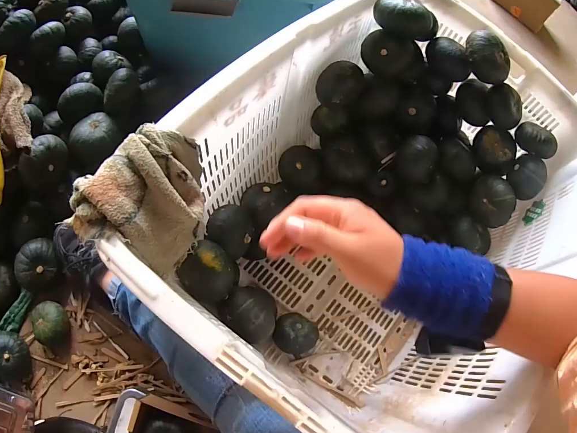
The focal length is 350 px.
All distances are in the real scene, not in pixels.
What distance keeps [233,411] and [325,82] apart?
46.5cm

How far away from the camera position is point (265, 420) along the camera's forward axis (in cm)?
28.4

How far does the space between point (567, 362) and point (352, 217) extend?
0.224 meters

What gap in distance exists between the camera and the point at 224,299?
1.573 ft

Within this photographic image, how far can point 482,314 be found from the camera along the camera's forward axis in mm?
237

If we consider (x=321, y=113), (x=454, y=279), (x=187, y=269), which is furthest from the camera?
(x=321, y=113)

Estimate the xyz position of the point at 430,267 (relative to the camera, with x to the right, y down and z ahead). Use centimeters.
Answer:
(10.7, 3.6, 24.6)

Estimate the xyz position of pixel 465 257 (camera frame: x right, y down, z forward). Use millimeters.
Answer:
(143, 30, 255)

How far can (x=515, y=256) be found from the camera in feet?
1.650

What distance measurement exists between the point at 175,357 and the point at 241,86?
32.3cm

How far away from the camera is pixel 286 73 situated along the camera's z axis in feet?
1.415

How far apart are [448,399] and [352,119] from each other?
470 mm

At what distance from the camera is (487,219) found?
56.3 centimetres

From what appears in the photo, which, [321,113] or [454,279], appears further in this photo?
[321,113]

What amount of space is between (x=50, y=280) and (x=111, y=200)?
16.27 inches

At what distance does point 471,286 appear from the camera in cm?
23.8

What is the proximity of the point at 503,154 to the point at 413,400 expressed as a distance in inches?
17.69

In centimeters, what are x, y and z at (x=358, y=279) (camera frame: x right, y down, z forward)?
(5.3, 4.7, 25.8)

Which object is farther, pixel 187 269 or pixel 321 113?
pixel 321 113

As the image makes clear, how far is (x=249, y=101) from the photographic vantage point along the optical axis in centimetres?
40.2

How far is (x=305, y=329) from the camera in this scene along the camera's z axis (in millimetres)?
554

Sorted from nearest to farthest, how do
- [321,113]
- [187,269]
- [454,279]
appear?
[454,279]
[187,269]
[321,113]
